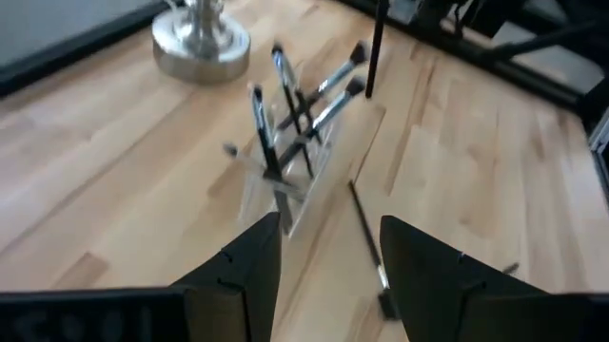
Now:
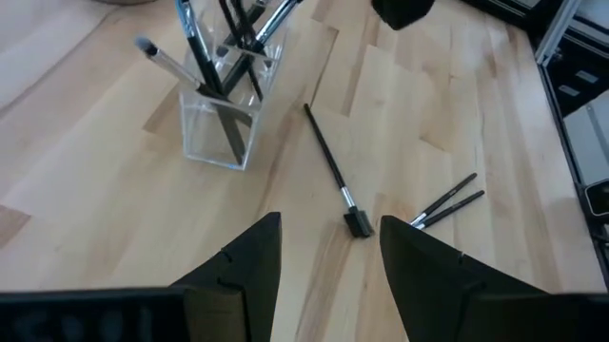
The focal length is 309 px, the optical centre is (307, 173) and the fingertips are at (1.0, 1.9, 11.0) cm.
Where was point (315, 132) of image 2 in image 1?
[357, 208]
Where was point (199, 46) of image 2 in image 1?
[265, 135]
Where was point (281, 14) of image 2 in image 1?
[337, 105]
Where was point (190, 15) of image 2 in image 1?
[261, 111]
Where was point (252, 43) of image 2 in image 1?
[308, 127]
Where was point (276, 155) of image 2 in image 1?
[320, 226]
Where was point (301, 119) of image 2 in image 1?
[345, 194]
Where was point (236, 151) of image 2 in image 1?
[284, 223]
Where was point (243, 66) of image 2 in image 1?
[298, 144]
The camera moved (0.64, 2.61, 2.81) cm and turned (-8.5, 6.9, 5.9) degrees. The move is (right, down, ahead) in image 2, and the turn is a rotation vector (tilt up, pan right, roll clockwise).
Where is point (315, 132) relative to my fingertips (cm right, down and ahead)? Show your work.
Same point in image 1: (357, 208)
Lens distortion: small
Corrected for the turn = (357, 208) rotated by (8.5, -6.9, -5.9) degrees = (320, 159)
Disparity in y = 159 - 132 = 27 px
Pixels from centre = 159 - 173 = -14 px
Depth = (focal length * move down - pixels from centre * move ahead) / disparity = (309 * 2.61 - (-14) * 2.81) / 27 = (806.49 - (-39.34)) / 27 = 845.83 / 27 = 31.3 cm
Right of the camera = (x - centre x) * depth / focal length = (315 - 307) * 31.3 / 309 = 0.8 cm
Down from the camera = (y - centre y) * depth / focal length = (132 - 173) * 31.3 / 309 = -4.2 cm
From the fingertips = (right, down, depth) - fingertips = (0.8, -4.2, 31.3) - (1.0, 1.9, 11.0) = (-0.2, -6.1, 20.3) cm
Between the fingers? no
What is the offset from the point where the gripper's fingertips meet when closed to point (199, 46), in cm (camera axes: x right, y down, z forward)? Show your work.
Same point in image 1: (265, 135)
Lens distortion: small
Corrected for the turn = (265, 135) rotated by (8.5, -6.9, -5.9) degrees = (218, 93)
Disparity in y = 93 - 46 = 47 px
Pixels from centre = 93 - 173 = -80 px
Depth = (focal length * move down - pixels from centre * move ahead) / disparity = (309 * 2.61 - (-80) * 2.81) / 47 = (806.49 - (-224.8)) / 47 = 1031.29 / 47 = 21.9 cm
Right of the camera = (x - centre x) * depth / focal length = (199 - 307) * 21.9 / 309 = -7.7 cm
Down from the camera = (y - centre y) * depth / focal length = (46 - 173) * 21.9 / 309 = -9.0 cm
From the fingertips = (right, down, depth) - fingertips = (-7.7, -9.0, 21.9) - (1.0, 1.9, 11.0) = (-8.7, -10.9, 10.9) cm
Between the fingers? no
